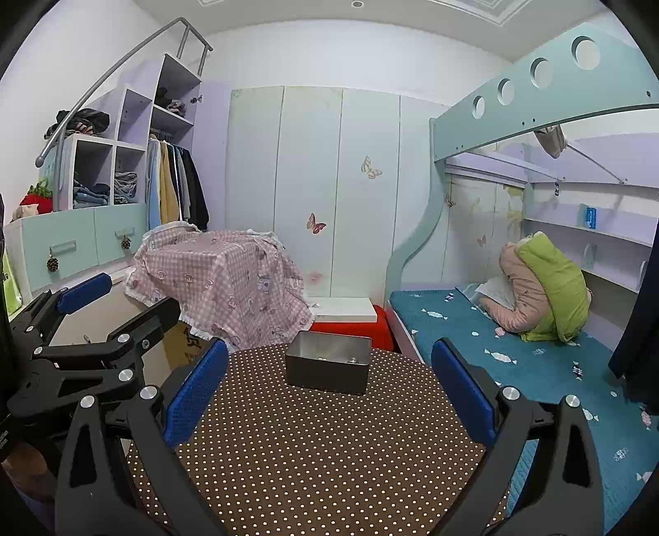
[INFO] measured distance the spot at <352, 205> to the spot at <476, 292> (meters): 0.99
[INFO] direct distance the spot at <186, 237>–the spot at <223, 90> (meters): 1.06
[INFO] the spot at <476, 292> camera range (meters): 1.44
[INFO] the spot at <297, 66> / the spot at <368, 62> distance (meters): 0.50
